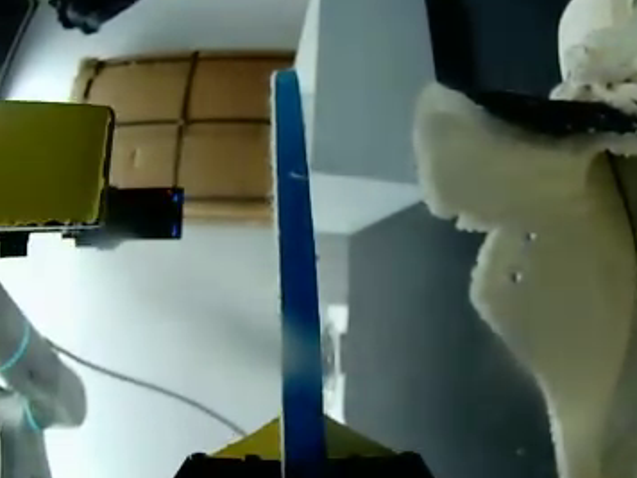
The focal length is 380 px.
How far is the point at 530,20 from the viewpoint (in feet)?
0.748

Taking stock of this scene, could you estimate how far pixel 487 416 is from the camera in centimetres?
26.1

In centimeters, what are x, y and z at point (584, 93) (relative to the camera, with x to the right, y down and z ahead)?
(9.6, -5.6, 10.6)

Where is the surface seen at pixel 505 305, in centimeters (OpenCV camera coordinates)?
(7.4, 2.4, 13.6)

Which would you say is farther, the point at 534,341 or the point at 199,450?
the point at 199,450

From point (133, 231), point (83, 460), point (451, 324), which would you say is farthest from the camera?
point (83, 460)

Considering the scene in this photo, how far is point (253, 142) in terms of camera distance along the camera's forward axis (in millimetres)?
1513

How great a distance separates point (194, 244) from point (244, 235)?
0.215 m

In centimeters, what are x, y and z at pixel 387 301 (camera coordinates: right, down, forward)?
(9.7, 8.7, 52.5)

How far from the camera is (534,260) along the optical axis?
13.5cm

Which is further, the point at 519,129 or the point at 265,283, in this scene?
the point at 265,283

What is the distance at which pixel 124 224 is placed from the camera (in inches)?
5.45

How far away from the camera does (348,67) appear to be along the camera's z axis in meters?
0.383

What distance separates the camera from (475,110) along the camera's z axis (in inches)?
3.38

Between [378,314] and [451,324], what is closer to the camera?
[451,324]

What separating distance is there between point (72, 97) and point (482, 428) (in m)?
1.961

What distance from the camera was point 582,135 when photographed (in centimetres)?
7.3

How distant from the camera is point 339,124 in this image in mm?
372

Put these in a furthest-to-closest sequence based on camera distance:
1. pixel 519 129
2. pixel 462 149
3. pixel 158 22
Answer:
1. pixel 158 22
2. pixel 462 149
3. pixel 519 129

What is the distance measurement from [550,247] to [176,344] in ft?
5.104

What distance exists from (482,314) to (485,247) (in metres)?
0.026

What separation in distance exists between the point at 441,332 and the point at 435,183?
27.6cm

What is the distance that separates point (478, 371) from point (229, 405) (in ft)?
4.627
